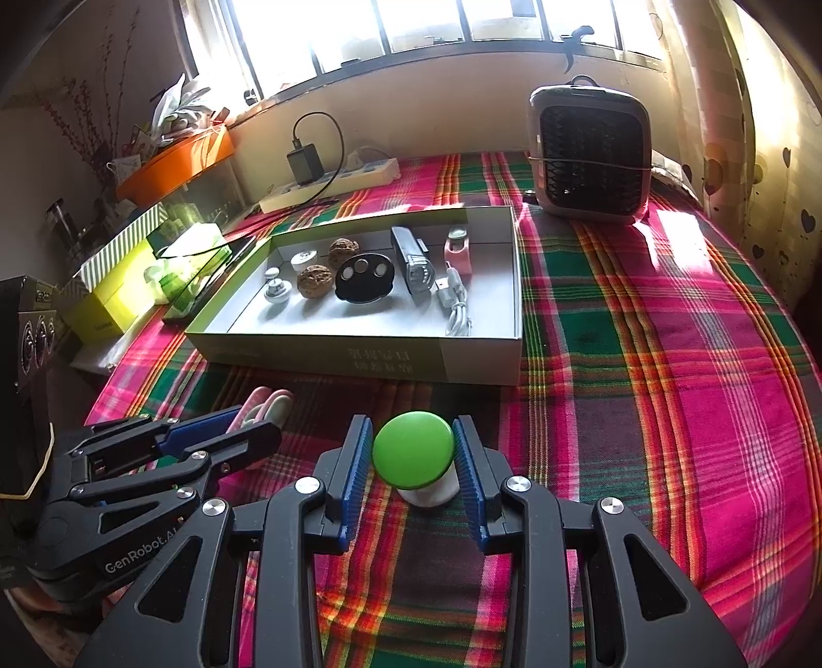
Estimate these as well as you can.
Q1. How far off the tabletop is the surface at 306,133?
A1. Its height is 4.3 inches.

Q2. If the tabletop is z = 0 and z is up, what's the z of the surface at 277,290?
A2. It's 0.7 inches up.

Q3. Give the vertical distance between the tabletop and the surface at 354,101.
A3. It's 5.7 inches up.

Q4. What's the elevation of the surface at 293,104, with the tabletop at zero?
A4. Its height is 7.1 inches.

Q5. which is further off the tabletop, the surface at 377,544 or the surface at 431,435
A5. It's the surface at 431,435.

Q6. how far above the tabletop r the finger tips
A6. The tips are 1.0 inches up.

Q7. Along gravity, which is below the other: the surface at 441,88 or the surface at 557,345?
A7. The surface at 557,345 is lower.

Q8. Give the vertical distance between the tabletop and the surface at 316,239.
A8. It's 0.9 inches up.

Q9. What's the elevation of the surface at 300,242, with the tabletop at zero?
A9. It's 0.9 inches up.

